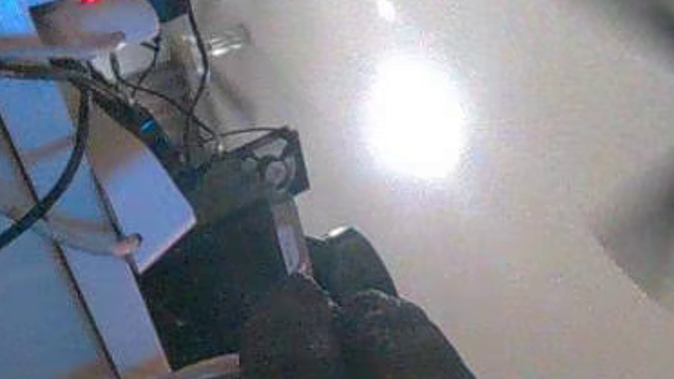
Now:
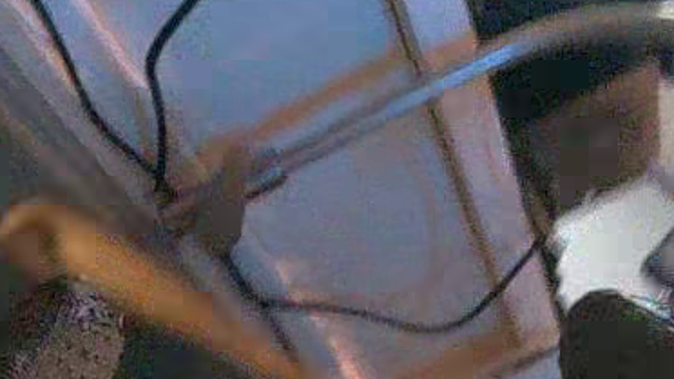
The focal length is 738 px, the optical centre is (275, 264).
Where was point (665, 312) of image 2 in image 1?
out of view
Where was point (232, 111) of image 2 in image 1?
out of view
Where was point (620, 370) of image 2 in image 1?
on the gripper
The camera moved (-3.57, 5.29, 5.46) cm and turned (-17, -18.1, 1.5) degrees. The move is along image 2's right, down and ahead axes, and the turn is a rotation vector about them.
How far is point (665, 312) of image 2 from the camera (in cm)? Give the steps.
Match in image 1: out of view, so can't triangulate
Estimated depth ≈ 8.8 cm
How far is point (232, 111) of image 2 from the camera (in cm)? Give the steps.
Match in image 1: out of view, so can't triangulate
Estimated depth ≈ 48.9 cm
